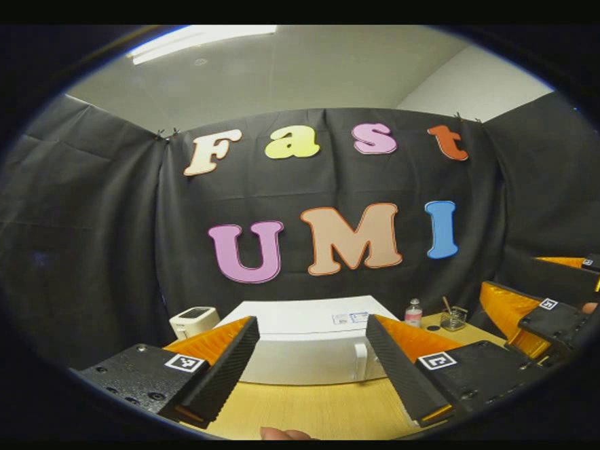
farther from camera (the small bottle near column 413, row 313 vs the microwave near column 309, row 341) ... the small bottle
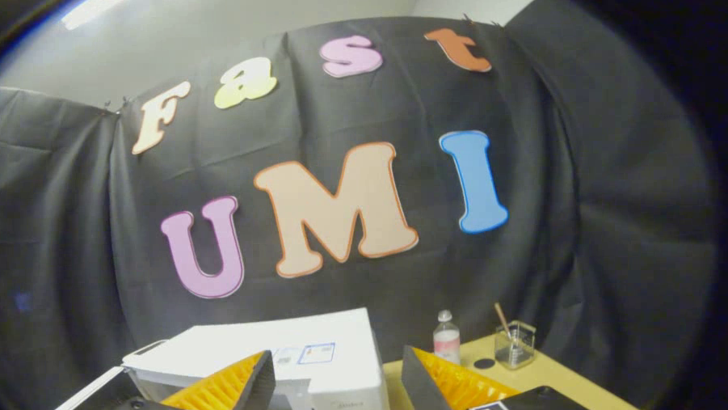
farther from camera (the small bottle near column 446, row 337 vs the microwave near column 330, row 383) ... the small bottle
